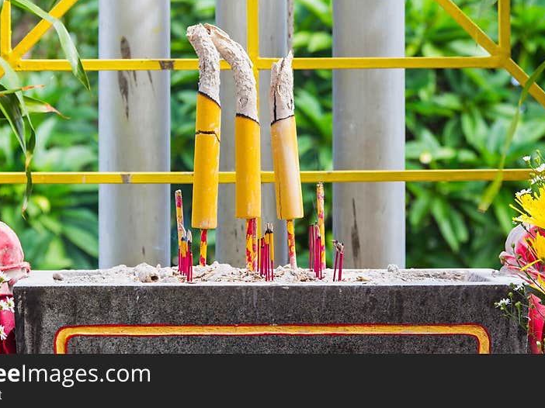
width of the burning incense near [244, 124] in scene (meters): 0.03
the grey concrete base distance to camera (meters): 1.60
depth reading for the burning incense near [244, 124] (meters): 1.76
depth to the incense stick near [321, 222] (meters): 1.74
